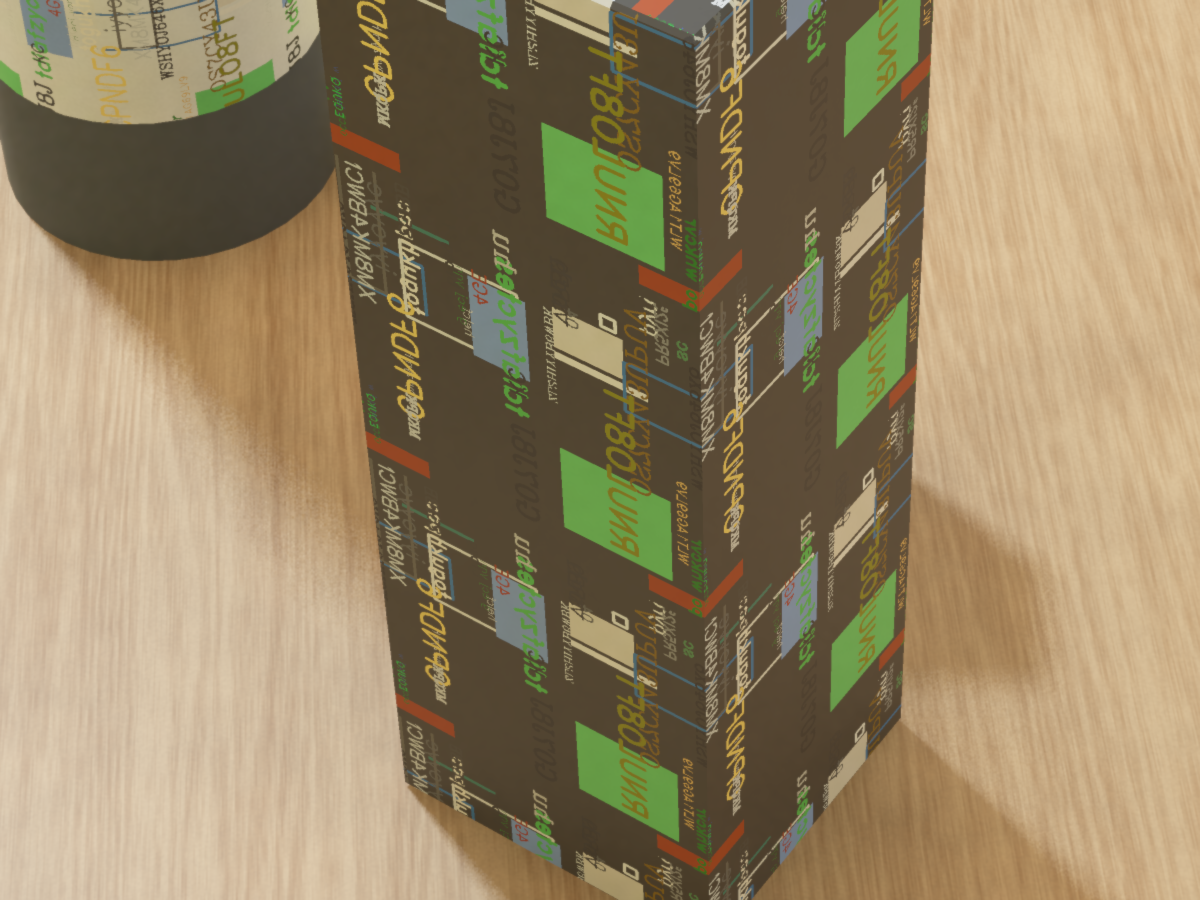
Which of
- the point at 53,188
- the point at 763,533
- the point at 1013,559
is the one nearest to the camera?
the point at 763,533

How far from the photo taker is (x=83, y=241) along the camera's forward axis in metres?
0.791

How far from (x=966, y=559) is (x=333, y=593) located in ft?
0.417

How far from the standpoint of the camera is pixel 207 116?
76.3 centimetres

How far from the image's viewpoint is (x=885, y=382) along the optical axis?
61.5 centimetres

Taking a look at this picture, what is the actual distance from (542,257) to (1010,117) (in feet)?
0.926

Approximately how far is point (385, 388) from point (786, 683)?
0.091 m

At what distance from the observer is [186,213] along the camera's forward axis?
78.1 cm

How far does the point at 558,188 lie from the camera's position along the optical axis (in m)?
0.541

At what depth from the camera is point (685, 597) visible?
0.590m

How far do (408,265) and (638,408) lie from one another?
45 mm

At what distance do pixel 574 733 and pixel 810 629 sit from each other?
0.150ft

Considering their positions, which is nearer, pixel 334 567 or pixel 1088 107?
pixel 334 567

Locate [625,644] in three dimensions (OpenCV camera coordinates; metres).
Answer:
(0.004, 0.033, 0.610)

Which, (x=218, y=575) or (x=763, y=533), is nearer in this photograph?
(x=763, y=533)

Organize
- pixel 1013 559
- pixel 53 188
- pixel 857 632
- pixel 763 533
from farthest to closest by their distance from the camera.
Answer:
pixel 53 188, pixel 1013 559, pixel 857 632, pixel 763 533

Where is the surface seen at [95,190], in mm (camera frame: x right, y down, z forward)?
(-109, -56, 778)

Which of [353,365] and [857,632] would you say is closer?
[857,632]

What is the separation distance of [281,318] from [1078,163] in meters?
0.181

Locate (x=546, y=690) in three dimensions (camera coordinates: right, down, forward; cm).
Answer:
(-0.9, 4.2, 63.5)

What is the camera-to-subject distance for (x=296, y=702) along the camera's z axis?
702 millimetres

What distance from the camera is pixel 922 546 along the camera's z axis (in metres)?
0.725

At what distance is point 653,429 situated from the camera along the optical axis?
0.566 metres
